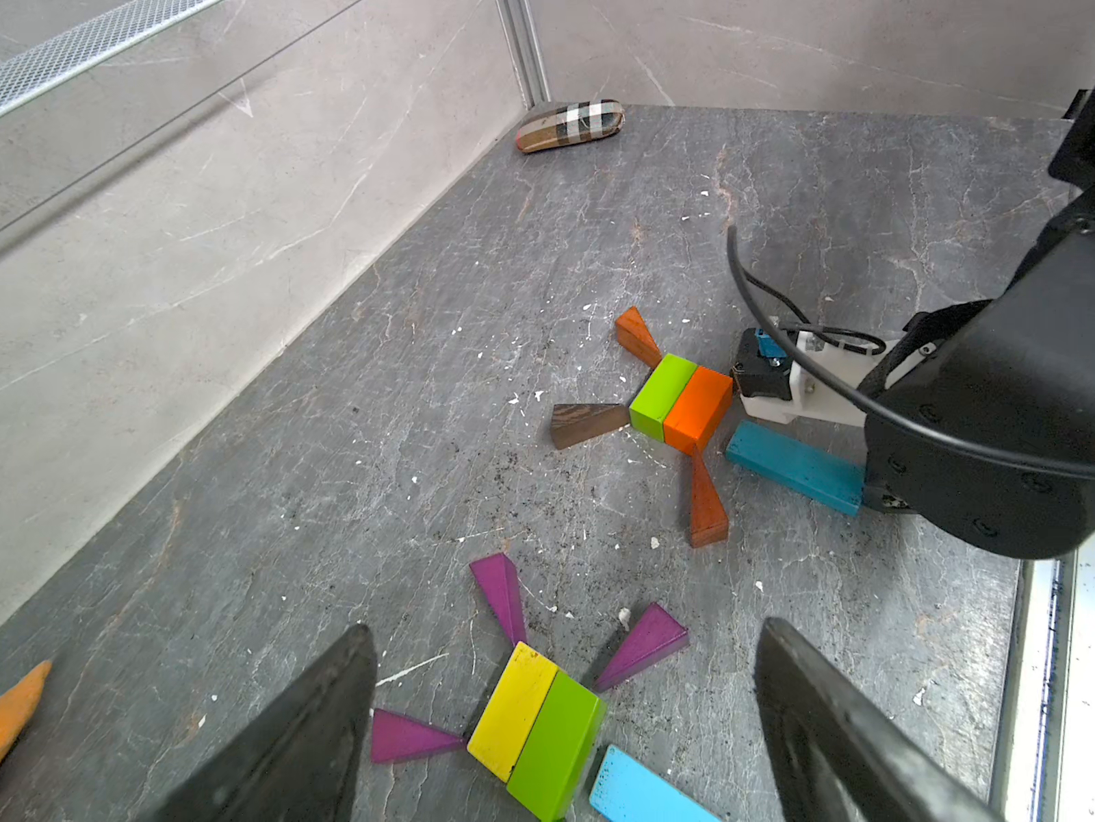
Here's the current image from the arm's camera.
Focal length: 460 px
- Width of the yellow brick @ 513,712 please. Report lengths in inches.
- Approx. 1.2 in.
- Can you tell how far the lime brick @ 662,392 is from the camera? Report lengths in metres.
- Approx. 0.366 m.
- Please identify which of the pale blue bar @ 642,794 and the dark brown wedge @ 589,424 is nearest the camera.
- The pale blue bar.
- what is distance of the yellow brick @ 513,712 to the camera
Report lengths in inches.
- Approx. 10.5 in.
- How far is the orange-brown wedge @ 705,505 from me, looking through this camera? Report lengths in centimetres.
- Approx. 30.6 cm.
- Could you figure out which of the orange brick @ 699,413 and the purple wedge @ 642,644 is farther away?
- The orange brick.
